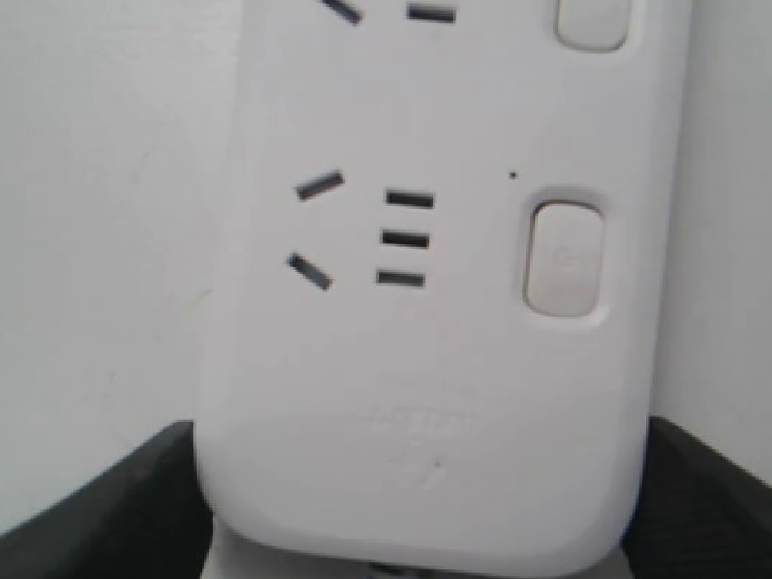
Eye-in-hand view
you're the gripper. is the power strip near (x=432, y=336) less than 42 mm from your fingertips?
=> yes
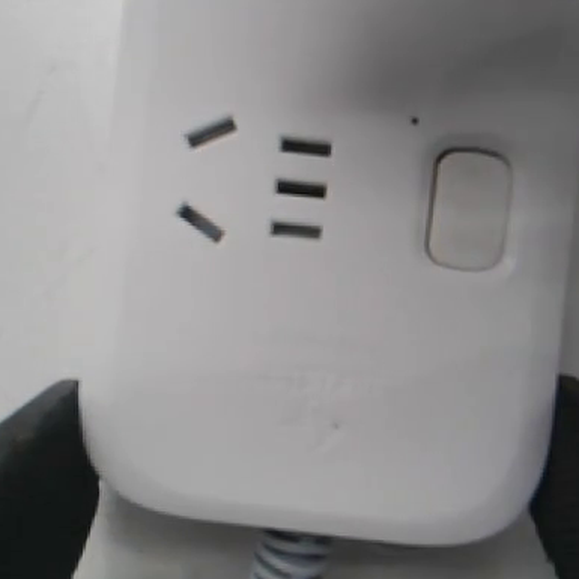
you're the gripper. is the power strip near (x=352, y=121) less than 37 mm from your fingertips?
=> no
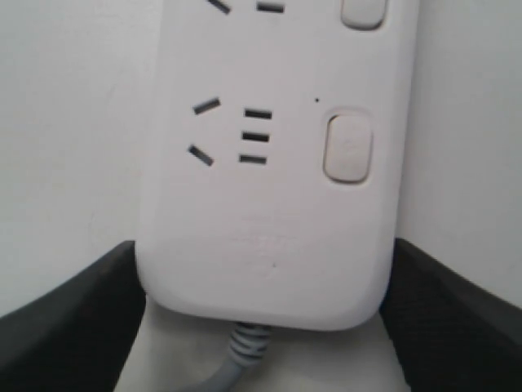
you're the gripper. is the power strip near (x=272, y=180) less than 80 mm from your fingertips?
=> yes
